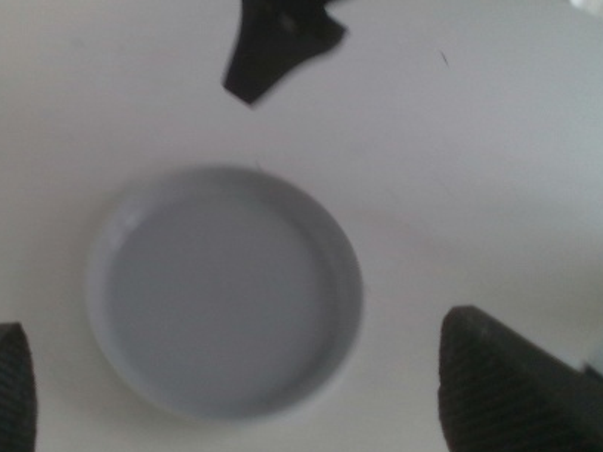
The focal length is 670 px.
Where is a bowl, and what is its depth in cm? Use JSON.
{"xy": [235, 328], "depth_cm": 46.0}
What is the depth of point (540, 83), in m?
0.623
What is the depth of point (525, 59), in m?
0.642
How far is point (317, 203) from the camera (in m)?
0.496
